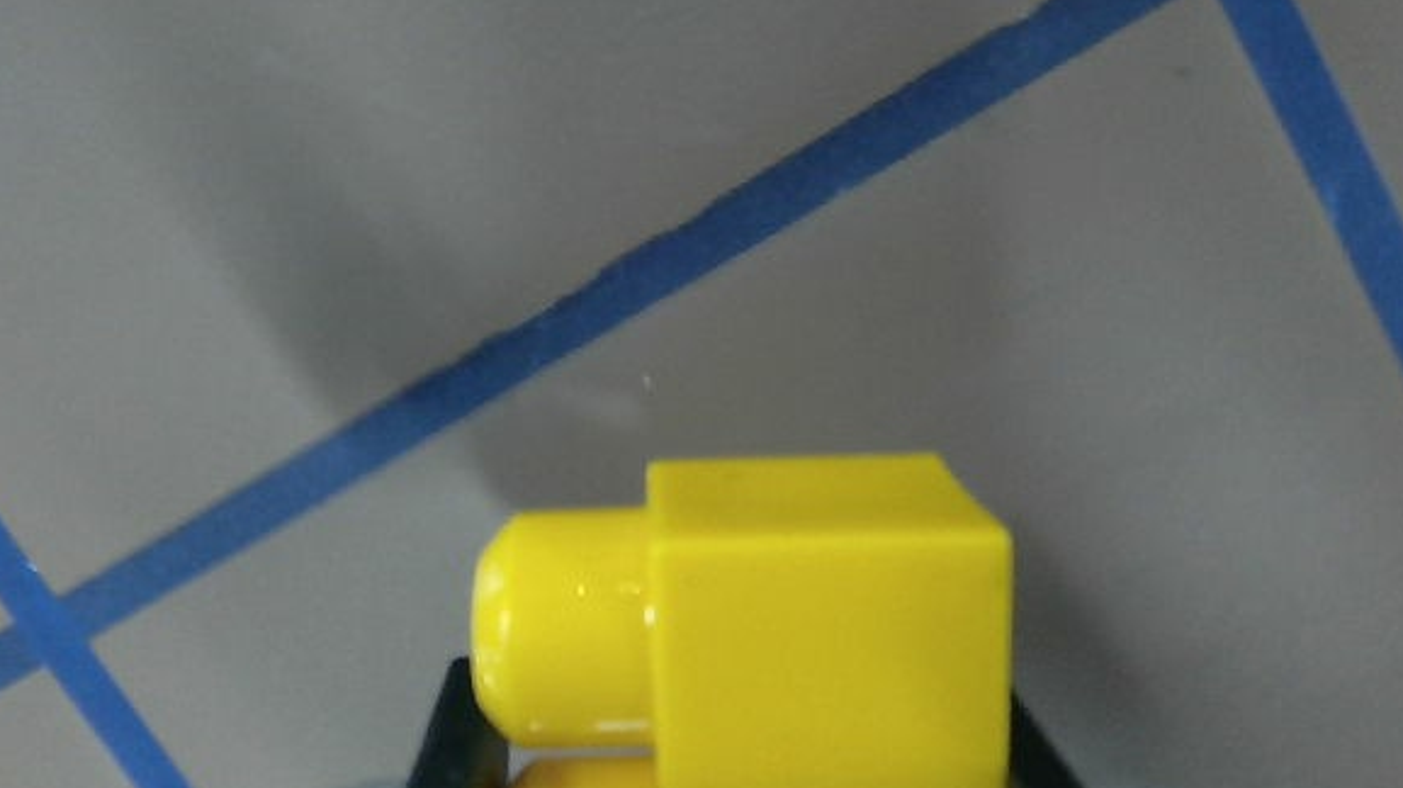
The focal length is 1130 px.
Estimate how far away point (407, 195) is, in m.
0.196
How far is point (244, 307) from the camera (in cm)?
20.2
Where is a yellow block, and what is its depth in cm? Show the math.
Position in the image: (823, 653)
Endpoints: (470, 668), (1010, 668)
Size in pixels = 1010 - 470 = 540 px
Actual size: about 5.9 cm
Distance from the camera = focal length * actual size / size in pixels = 1130 * 5.9 / 540 = 12.3 cm
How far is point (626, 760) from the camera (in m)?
0.133
